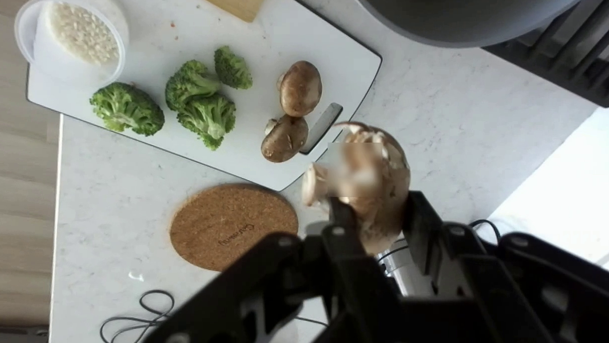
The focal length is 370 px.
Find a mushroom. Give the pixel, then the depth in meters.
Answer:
[393, 179], 0.147 meters

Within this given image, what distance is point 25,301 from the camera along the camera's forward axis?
1973 millimetres

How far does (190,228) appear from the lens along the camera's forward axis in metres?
0.499

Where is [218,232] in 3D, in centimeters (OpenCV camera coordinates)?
(-12.0, 8.6, 51.3)

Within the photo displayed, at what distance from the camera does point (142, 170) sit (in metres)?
0.437

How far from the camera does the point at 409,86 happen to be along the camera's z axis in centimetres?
42.8

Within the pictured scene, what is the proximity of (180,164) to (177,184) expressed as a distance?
0.033 metres

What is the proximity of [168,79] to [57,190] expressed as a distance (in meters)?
0.208

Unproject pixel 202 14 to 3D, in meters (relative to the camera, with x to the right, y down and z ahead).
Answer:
(-0.091, -0.140, 0.330)

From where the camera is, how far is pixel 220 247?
21.02 inches

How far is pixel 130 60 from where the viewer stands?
0.344 meters

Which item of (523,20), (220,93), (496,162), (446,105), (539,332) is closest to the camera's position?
(539,332)

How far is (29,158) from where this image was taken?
57.21 inches

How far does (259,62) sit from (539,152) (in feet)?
1.422

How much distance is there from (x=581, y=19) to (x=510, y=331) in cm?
42.9

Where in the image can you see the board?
(346,69)

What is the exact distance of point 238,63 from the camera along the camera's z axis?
351 millimetres

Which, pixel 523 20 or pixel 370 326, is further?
pixel 523 20

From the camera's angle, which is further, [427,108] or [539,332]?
[427,108]
